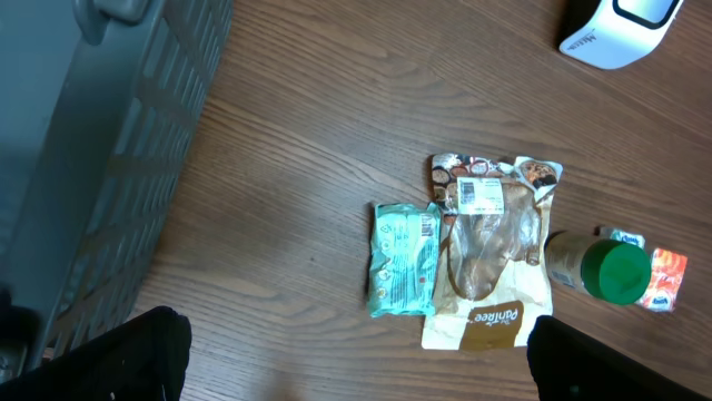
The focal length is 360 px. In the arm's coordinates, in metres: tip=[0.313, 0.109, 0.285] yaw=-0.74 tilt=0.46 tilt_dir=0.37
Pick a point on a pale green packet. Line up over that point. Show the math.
Pale green packet: at (406, 224)
Going straight down, the gripper lands at: (295, 221)
Offset right in the image ≈ 0.114 m
Offset up in the image ≈ -0.002 m
Image right, in the arm's axes = (cos(yaw), sin(yaw)) = (cos(-0.74), sin(-0.74)) = (0.738, -0.674)
Image up, in the arm's axes = (-sin(yaw), cos(yaw)) = (0.674, 0.738)
Move = offset right × image right + offset up × image up = 0.114 × (0.738, -0.674) + (-0.002) × (0.674, 0.738) = (0.083, -0.078) m
Target = tip + move = (0.313, 0.109) + (0.083, -0.078) = (0.396, 0.031) m
Distance to move = √(0.083² + (-0.078)²) = 0.114 m
Already lined up (within 0.02 m)? 0.114 ≥ 0.02, so no
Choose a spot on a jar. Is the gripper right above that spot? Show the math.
Jar: at (599, 265)
Going straight down, the gripper lands at: (295, 221)
Offset right in the image ≈ 0.300 m
Offset up in the image ≈ -0.040 m
Image right, in the arm's axes = (cos(yaw), sin(yaw)) = (cos(-0.74), sin(-0.74)) = (0.738, -0.674)
Image up, in the arm's axes = (-sin(yaw), cos(yaw)) = (0.674, 0.738)
Move = offset right × image right + offset up × image up = 0.300 × (0.738, -0.674) + (-0.040) × (0.674, 0.738) = (0.194, -0.232) m
Target = tip + move = (0.313, 0.109) + (0.194, -0.232) = (0.507, -0.123) m
Distance to move = √(0.194² + (-0.232)²) = 0.302 m
Lined up (within 0.02 m)? 0.302 ≥ 0.02, so no
